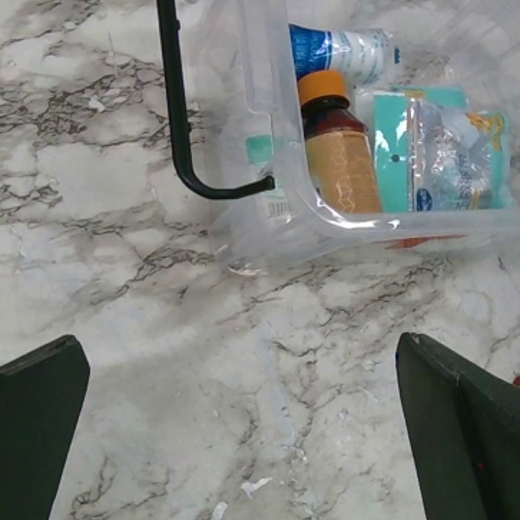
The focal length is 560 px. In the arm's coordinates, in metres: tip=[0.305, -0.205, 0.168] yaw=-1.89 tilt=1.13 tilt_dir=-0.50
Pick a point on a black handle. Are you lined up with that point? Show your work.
Black handle: pixel (171, 53)
Spot straight below the gripper: (143, 375)
Error right in the image ≈ -0.008 m, ignoring height (the point only appears right of the landing spot because of the viewpoint)
Error up in the image ≈ 0.130 m
Image right, in the arm's axes = (cos(yaw), sin(yaw)) = (cos(-1.89), sin(-1.89)) = (-0.314, -0.949)
Image up, in the arm's axes = (-sin(yaw), cos(yaw)) = (0.949, -0.314)
Move = error right * image right + error up * image up = -0.008 * (-0.314, -0.949) + 0.130 * (0.949, -0.314) = (0.126, -0.033) m
New position = tip + move = (0.305, -0.205) + (0.126, -0.033) = (0.431, -0.238) m
Length of the move = sqrt(0.126^2 + (-0.033)^2) = 0.130 m
Lined up (within 0.02 m)? 0.130 >= 0.02, so no
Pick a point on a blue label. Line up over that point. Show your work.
Blue label: pixel (423, 198)
Spot straight below the gripper: (143, 375)
Error right in the image ≈ 0.155 m
Error up in the image ≈ 0.104 m
Image right, in the arm's axes = (cos(yaw), sin(yaw)) = (cos(-1.89), sin(-1.89)) = (-0.314, -0.949)
Image up, in the arm's axes = (-sin(yaw), cos(yaw)) = (0.949, -0.314)
Move = error right * image right + error up * image up = 0.155 * (-0.314, -0.949) + 0.104 * (0.949, -0.314) = (0.050, -0.180) m
New position = tip + move = (0.305, -0.205) + (0.050, -0.180) = (0.355, -0.385) m
Length of the move = sqrt(0.050^2 + (-0.180)^2) = 0.187 m
Lined up before the move (within 0.02 m)? 0.187 >= 0.02, so no
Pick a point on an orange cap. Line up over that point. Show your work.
Orange cap: pixel (321, 83)
Spot straight below the gripper: (143, 375)
Error right in the image ≈ 0.088 m
Error up in the image ≈ 0.164 m
Image right, in the arm's axes = (cos(yaw), sin(yaw)) = (cos(-1.89), sin(-1.89)) = (-0.314, -0.949)
Image up, in the arm's axes = (-sin(yaw), cos(yaw)) = (0.949, -0.314)
Move = error right * image right + error up * image up = 0.088 * (-0.314, -0.949) + 0.164 * (0.949, -0.314) = (0.128, -0.135) m
New position = tip + move = (0.305, -0.205) + (0.128, -0.135) = (0.433, -0.340) m
Length of the move = sqrt(0.128^2 + (-0.135)^2) = 0.186 m
Lined up before the move (within 0.02 m)? 0.186 >= 0.02, so no
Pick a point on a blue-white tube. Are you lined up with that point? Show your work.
Blue-white tube: pixel (363, 55)
Spot straight below the gripper: (143, 375)
Error right in the image ≈ 0.117 m
Error up in the image ≈ 0.189 m
Image right, in the arm's axes = (cos(yaw), sin(yaw)) = (cos(-1.89), sin(-1.89)) = (-0.314, -0.949)
Image up, in the arm's axes = (-sin(yaw), cos(yaw)) = (0.949, -0.314)
Move = error right * image right + error up * image up = 0.117 * (-0.314, -0.949) + 0.189 * (0.949, -0.314) = (0.143, -0.170) m
New position = tip + move = (0.305, -0.205) + (0.143, -0.170) = (0.448, -0.375) m
Length of the move = sqrt(0.143^2 + (-0.170)^2) = 0.222 m
Lined up (within 0.02 m)? 0.222 >= 0.02, so no
